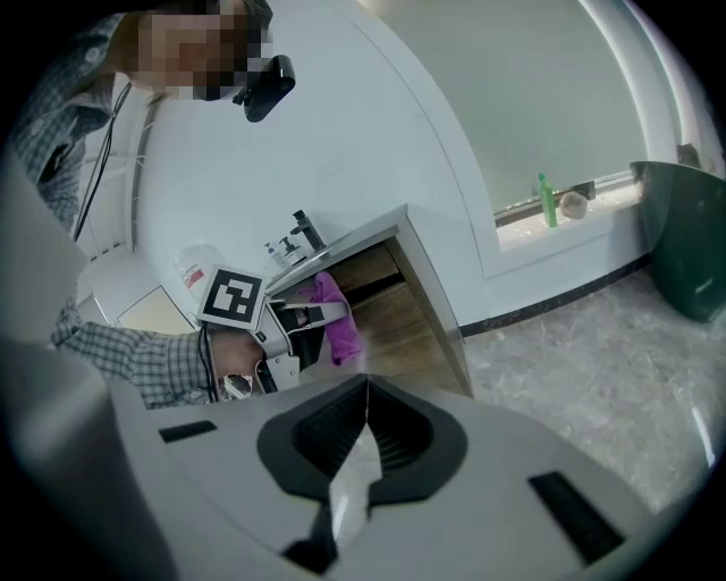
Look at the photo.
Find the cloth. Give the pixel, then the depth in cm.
(343, 339), 25.1 centimetres
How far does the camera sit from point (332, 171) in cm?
approximately 60.2 centimetres
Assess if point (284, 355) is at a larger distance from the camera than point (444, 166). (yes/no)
no
